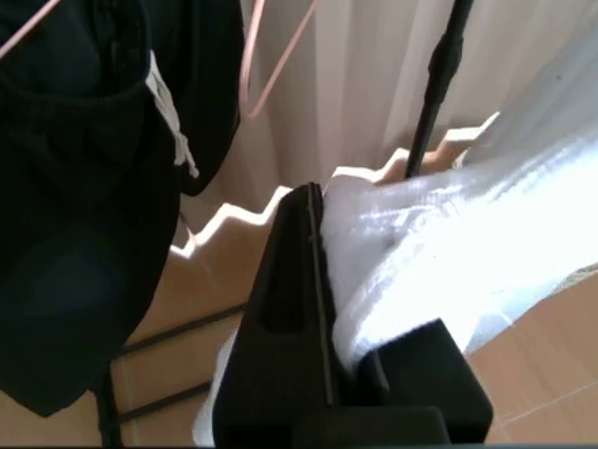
[INFO] pixel <411, 109> vs pixel <451, 146> farther: pixel <451, 146>
[INFO] real distance pixel <356, 98> to pixel <411, 109> (m): 0.19
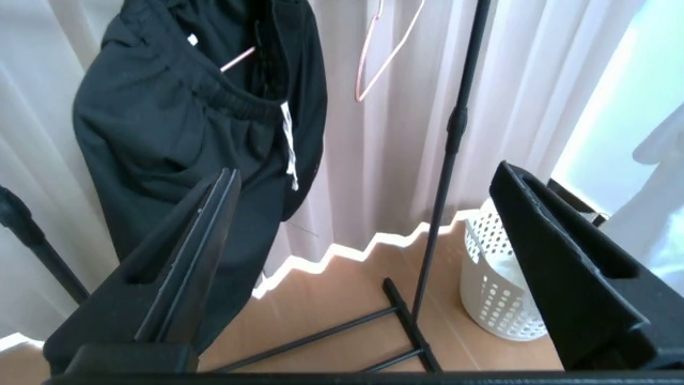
[INFO] pixel <95, 236> vs pixel <35, 251> farther: pixel <95, 236>
[INFO] real distance pixel <114, 216> to pixel <496, 92> (m): 1.15
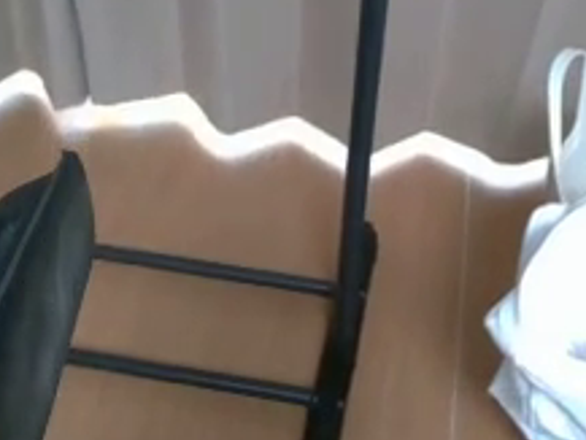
[INFO] pixel <438, 133> vs pixel <252, 338> farther: pixel <438, 133>
[INFO] real distance pixel <395, 17> to pixel <503, 63> (m): 0.16
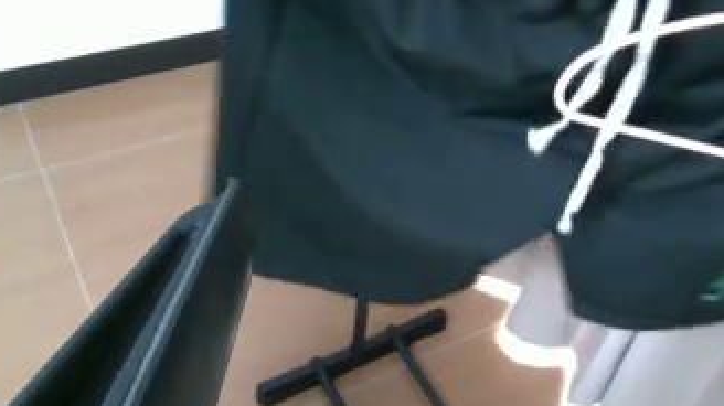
[INFO] pixel <349, 360> vs pixel <51, 18> farther: pixel <51, 18>
[INFO] real distance pixel <51, 18> to pixel <535, 314> (m): 1.35
